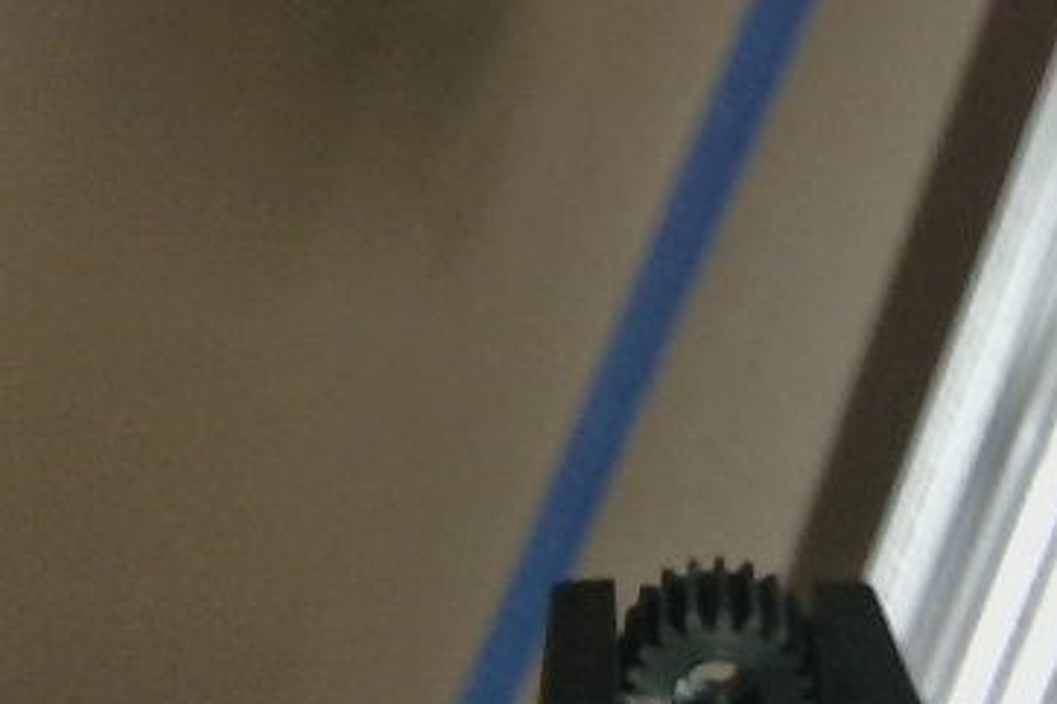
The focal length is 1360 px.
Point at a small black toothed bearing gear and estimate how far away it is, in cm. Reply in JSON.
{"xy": [713, 641], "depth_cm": 13.7}
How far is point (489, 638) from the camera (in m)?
0.246
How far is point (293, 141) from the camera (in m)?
0.226
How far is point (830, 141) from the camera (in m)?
0.228
